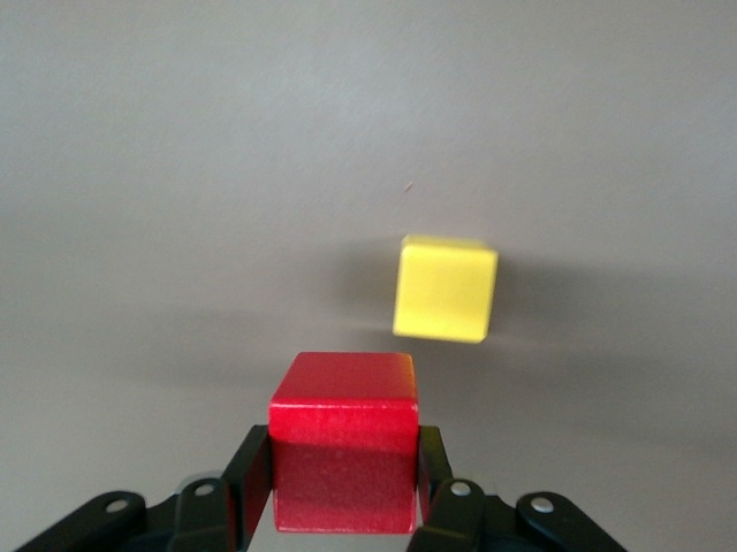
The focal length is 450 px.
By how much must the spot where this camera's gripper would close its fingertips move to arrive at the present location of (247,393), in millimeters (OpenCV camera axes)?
(-78, 18, 150)

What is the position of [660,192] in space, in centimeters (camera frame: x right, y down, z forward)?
(17.2, -5.3, 26.4)

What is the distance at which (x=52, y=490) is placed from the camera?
34.6 cm

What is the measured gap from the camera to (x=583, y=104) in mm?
256

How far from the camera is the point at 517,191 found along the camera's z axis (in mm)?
270

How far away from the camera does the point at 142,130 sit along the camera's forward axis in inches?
10.93

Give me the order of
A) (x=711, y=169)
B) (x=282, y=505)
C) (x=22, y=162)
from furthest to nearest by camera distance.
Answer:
(x=22, y=162) → (x=711, y=169) → (x=282, y=505)

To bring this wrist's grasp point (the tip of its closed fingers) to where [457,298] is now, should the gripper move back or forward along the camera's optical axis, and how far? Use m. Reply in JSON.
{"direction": "forward", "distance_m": 0.076}

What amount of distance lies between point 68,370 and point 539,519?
1.112 ft

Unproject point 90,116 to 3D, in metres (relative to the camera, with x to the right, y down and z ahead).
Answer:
(-0.177, -0.103, 0.278)

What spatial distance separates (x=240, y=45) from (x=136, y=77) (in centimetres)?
6.8

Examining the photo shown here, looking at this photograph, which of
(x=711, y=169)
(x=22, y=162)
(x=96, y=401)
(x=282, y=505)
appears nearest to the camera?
(x=282, y=505)

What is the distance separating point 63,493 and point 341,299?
274 mm

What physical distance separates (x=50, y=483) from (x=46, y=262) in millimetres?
177

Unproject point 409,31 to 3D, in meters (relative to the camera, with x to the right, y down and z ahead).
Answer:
(0.021, -0.143, 0.254)

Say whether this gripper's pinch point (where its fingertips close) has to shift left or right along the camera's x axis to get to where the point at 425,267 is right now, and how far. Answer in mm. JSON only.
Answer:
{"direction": "right", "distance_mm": 39}

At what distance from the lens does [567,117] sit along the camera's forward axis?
10.18 inches

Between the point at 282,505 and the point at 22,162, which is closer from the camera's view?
the point at 282,505

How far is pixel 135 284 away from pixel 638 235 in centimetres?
32.6

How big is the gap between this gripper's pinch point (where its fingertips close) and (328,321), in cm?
13.9

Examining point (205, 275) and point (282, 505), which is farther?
point (205, 275)

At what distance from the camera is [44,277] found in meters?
0.30

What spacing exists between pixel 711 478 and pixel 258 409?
31.6 centimetres

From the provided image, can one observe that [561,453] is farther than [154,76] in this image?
Yes

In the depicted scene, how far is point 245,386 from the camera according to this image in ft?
1.03

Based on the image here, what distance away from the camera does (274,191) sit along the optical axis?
0.28m

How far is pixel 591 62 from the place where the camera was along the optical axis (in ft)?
0.82
